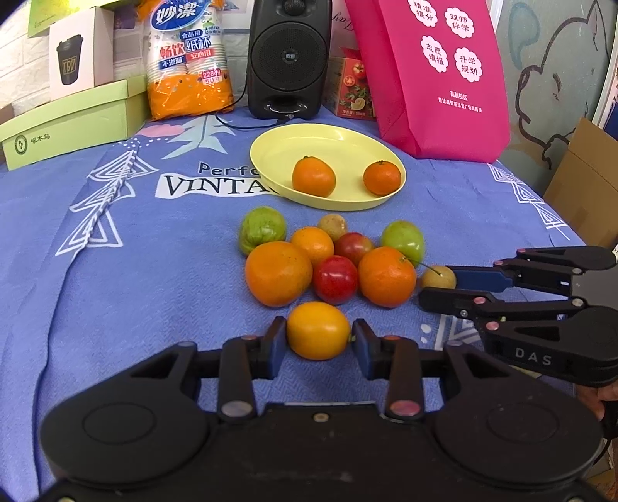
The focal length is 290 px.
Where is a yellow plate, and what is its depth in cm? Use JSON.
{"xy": [278, 151], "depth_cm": 34.2}
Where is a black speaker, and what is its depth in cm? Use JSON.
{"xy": [290, 58], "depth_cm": 36.7}
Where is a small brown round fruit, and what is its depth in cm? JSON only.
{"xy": [437, 276], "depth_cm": 19.6}
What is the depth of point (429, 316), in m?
0.191
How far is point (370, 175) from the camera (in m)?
0.296
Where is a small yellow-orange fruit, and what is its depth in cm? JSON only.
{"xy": [319, 330], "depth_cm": 14.1}
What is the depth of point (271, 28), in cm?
32.9
